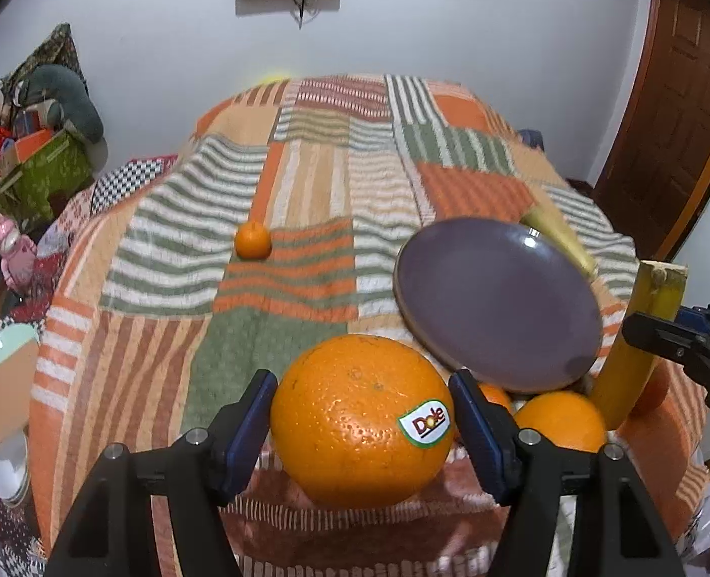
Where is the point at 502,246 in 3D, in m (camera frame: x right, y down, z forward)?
(0.149, -0.044, 0.289)

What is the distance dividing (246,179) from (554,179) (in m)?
0.54

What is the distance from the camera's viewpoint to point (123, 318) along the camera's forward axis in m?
0.21

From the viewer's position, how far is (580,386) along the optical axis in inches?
7.24

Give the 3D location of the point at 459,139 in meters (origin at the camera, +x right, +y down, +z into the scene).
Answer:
(0.181, -0.263, 0.478)

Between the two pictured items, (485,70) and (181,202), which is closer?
(181,202)

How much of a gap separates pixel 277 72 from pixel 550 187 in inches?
46.18

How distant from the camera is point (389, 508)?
0.13 m

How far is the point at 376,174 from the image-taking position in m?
0.39

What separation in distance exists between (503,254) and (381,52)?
1.25 metres

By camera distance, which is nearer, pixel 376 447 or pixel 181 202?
pixel 376 447

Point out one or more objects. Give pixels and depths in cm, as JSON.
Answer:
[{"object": "Dole sticker", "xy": [426, 424], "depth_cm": 8.7}, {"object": "small mandarin", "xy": [252, 240], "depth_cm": 26.8}, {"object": "orange", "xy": [561, 421], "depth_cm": 12.8}]

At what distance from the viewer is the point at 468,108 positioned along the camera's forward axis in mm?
569

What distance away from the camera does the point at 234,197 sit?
339mm

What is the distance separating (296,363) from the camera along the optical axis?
0.11m

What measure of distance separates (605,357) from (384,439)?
24.8 cm

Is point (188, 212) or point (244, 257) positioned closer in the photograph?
point (244, 257)

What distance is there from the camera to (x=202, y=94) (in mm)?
1033
